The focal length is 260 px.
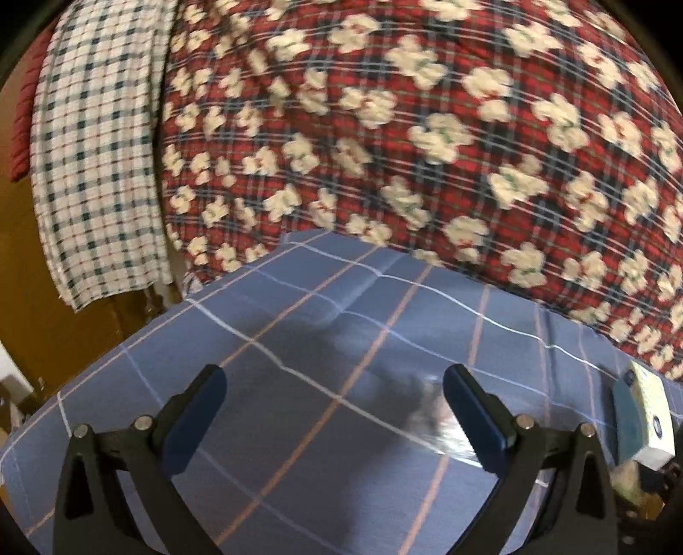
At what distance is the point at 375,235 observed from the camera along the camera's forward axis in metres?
0.41

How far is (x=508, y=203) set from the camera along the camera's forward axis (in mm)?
258

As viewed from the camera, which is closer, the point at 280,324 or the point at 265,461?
the point at 265,461

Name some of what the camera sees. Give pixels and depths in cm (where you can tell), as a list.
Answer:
- red plaid quilt (406, 140): 28.3 cm
- checked towel (94, 162)

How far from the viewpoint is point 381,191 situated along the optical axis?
1.168 feet

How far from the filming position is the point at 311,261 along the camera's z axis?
1.122ft

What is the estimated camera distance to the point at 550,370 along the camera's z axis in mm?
203

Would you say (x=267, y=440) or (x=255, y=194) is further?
(x=255, y=194)

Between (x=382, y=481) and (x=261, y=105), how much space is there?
558 mm

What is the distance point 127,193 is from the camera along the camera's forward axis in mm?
477

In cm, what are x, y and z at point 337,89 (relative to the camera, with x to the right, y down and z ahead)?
(0.5, -27.9, 27.9)

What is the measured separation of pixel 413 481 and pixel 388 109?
0.38 meters

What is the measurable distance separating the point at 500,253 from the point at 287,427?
1.075ft

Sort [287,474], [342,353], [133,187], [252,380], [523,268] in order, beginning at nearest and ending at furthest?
1. [287,474]
2. [252,380]
3. [342,353]
4. [523,268]
5. [133,187]

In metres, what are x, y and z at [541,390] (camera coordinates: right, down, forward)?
(0.202, 0.096, 0.181)

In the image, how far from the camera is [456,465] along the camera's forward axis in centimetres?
13.6

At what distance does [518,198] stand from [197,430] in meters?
0.36

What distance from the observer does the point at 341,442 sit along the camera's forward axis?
15.1 cm
